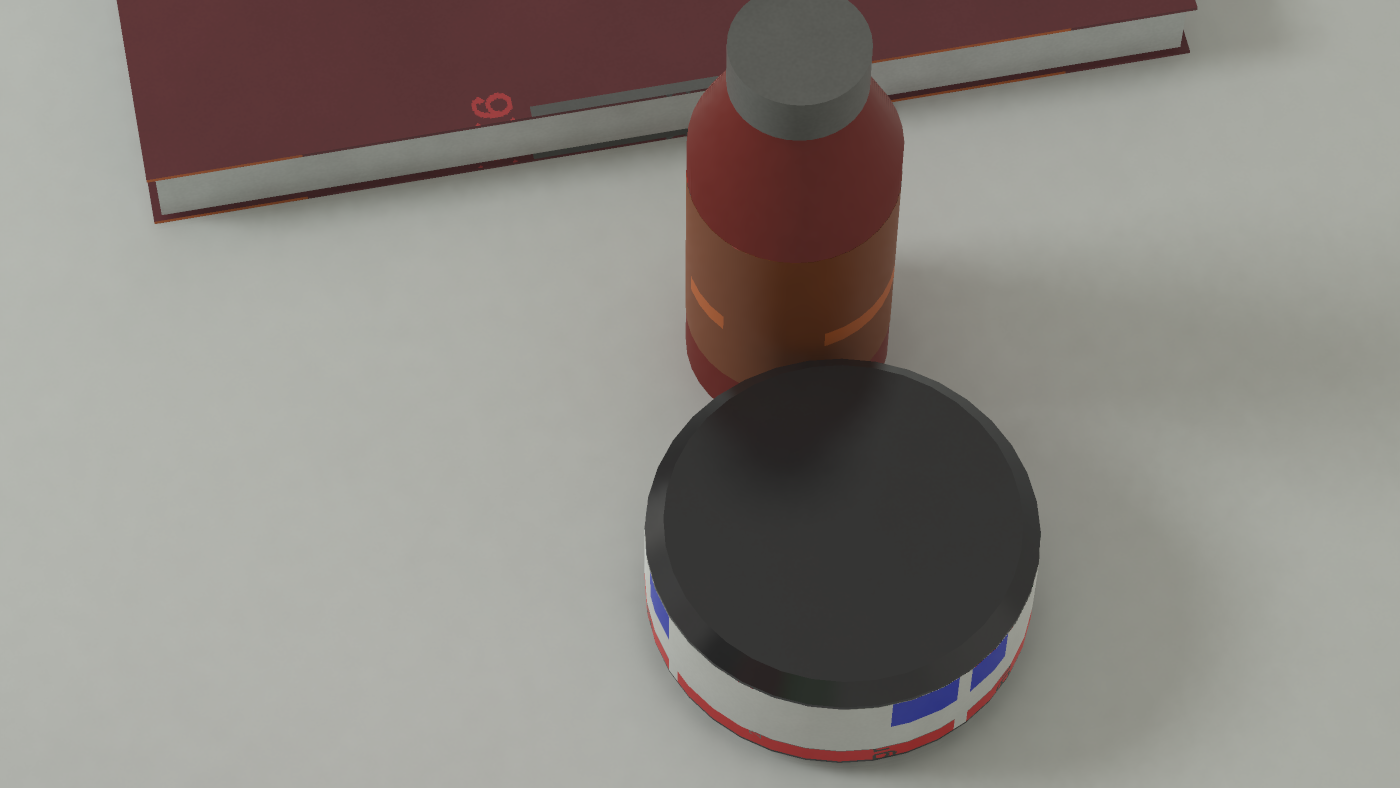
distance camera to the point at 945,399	96.7 cm.
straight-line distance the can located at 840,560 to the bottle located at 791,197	8.0 cm.
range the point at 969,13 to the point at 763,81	14.1 cm.
